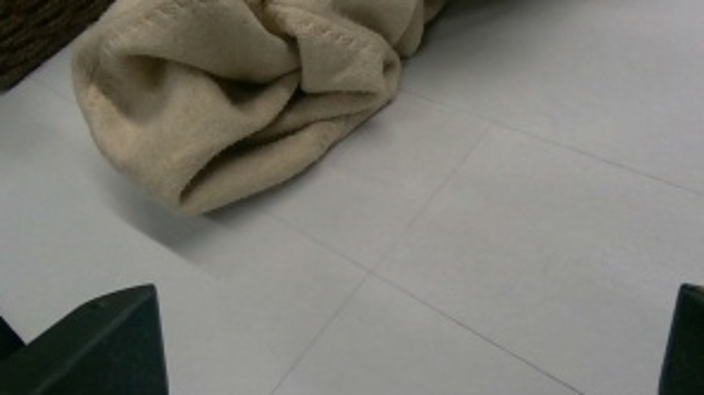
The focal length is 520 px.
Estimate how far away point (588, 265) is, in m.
0.189
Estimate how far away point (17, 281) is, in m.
0.244
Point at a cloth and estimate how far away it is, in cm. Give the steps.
Position in the image: (243, 84)
Edge pixels: (77, 99), (388, 99)
Apparent size = 388 - 77 = 311 px
Physical size ≈ 14.0 cm
Depth = focal length · physical size / apparent size = 520 · 14.0 / 311 = 23.4 cm
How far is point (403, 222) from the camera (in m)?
0.216
